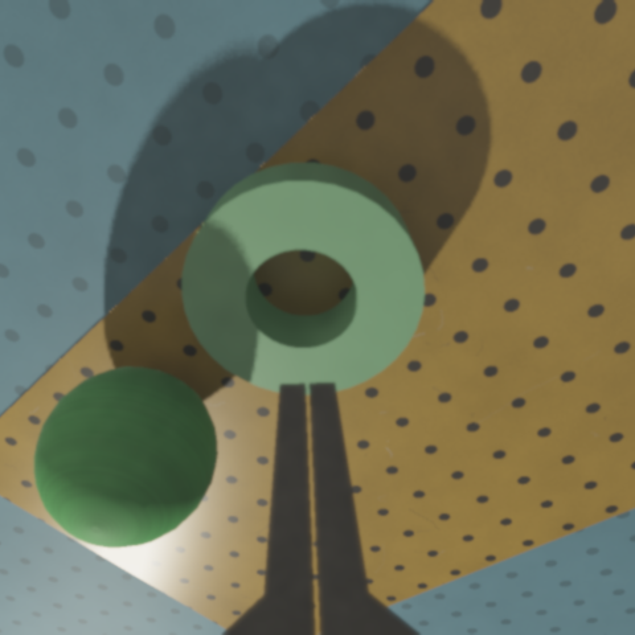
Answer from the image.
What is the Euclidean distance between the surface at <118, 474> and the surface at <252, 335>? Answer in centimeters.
5.3cm

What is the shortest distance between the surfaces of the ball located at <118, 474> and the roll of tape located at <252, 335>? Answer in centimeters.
1.6cm

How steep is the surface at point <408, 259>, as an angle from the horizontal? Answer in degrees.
0 degrees

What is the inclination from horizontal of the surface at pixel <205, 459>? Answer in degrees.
78 degrees

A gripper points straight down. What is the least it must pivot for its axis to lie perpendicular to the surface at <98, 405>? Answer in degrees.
77 degrees

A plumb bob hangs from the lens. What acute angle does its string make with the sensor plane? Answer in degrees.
59 degrees

